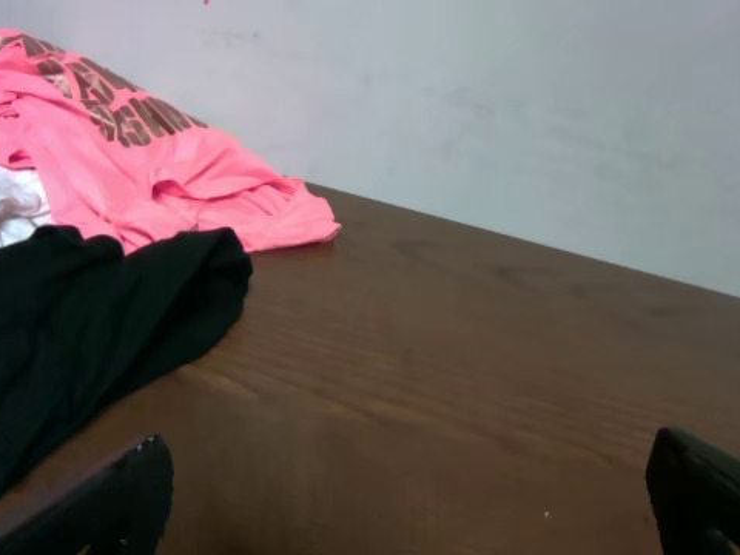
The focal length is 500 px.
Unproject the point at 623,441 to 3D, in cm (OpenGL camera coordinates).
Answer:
(19.2, -12.5, -36.6)

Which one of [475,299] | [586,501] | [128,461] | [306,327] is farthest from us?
[475,299]

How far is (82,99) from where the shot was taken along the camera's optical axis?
1.667 ft

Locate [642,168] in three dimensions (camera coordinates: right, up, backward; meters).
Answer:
(0.327, 0.131, -0.580)

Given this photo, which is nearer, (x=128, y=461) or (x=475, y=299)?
(x=128, y=461)

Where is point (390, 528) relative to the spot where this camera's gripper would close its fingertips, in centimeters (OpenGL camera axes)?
(0.6, -10.0, -17.1)

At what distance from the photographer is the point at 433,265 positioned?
0.518 metres

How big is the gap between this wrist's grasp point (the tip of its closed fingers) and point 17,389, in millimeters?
222

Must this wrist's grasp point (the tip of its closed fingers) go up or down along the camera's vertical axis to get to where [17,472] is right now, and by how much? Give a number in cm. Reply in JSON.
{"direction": "down", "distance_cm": 5.5}

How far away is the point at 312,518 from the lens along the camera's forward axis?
260 mm

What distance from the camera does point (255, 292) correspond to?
0.408 meters

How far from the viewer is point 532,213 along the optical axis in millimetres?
617

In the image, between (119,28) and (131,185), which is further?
(119,28)

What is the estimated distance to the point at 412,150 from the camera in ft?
1.918

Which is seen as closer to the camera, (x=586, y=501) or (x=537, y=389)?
(x=586, y=501)

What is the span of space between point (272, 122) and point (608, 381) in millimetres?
443

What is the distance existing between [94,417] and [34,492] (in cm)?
4.6

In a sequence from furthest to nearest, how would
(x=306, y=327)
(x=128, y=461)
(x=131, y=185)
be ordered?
1. (x=131, y=185)
2. (x=306, y=327)
3. (x=128, y=461)

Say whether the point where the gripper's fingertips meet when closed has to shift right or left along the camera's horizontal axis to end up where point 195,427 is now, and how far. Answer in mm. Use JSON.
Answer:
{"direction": "left", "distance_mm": 103}

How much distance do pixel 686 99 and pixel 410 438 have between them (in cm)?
49.8

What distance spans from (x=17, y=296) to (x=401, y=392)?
0.232 meters

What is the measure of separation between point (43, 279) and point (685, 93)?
0.620m

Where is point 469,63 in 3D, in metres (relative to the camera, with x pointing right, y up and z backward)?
(0.108, 0.230, -0.533)

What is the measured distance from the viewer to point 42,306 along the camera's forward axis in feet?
0.871

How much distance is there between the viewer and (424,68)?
53.8 cm

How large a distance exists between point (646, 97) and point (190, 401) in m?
0.552

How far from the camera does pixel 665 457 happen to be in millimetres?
82
